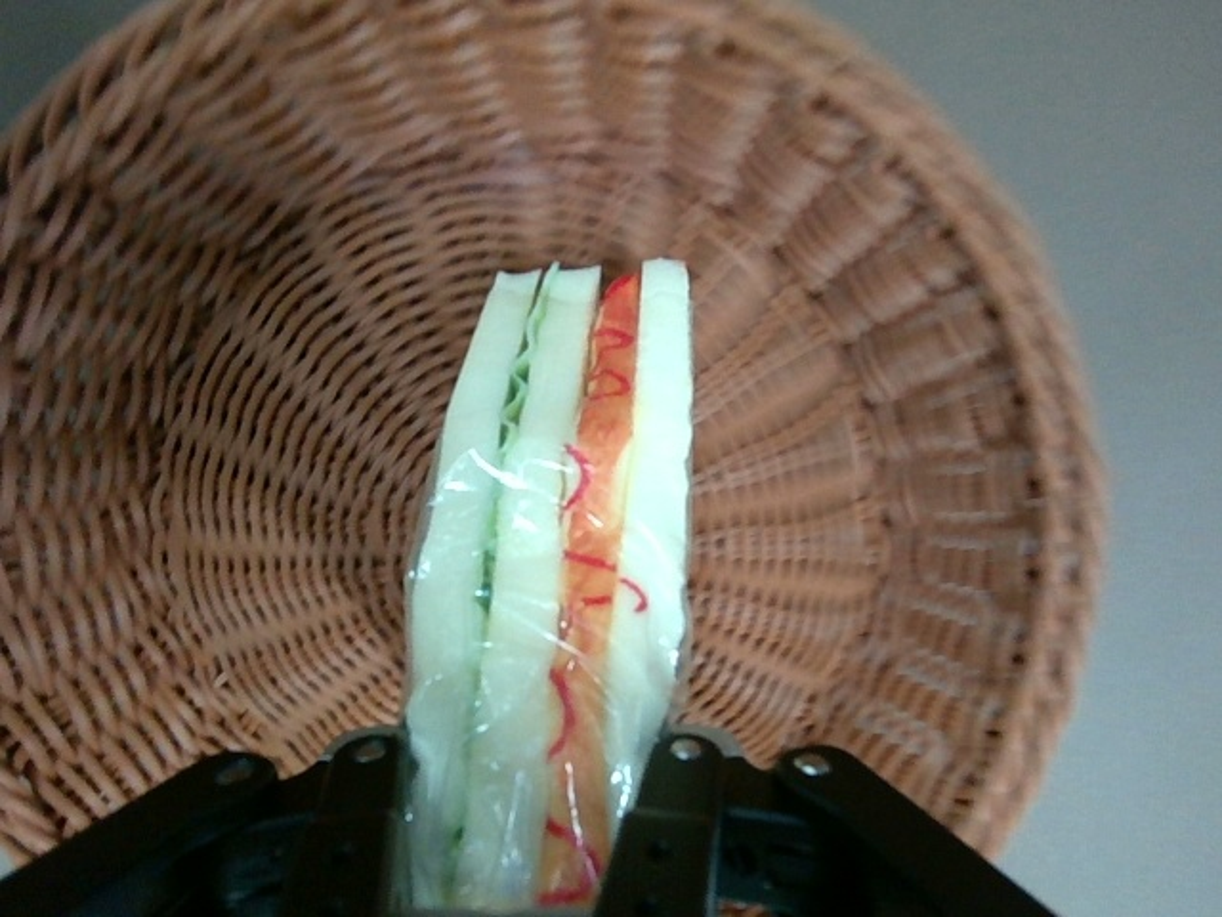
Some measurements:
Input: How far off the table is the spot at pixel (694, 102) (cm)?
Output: Its height is 4.3 cm.
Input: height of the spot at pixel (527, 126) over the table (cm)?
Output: Its height is 2.8 cm.
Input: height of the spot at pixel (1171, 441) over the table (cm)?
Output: Its height is 0.0 cm.
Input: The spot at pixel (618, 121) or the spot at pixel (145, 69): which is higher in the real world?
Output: It's the spot at pixel (145, 69).
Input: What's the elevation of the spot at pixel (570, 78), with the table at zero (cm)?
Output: Its height is 4.0 cm.
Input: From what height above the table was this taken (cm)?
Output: It's 23.4 cm up.
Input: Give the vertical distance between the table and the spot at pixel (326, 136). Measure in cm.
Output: Its height is 3.5 cm.
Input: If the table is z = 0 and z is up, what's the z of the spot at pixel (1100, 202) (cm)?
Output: It's 0.0 cm up.
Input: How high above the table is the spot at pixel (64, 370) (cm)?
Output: It's 3.8 cm up.
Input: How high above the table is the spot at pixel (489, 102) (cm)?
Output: Its height is 3.4 cm.
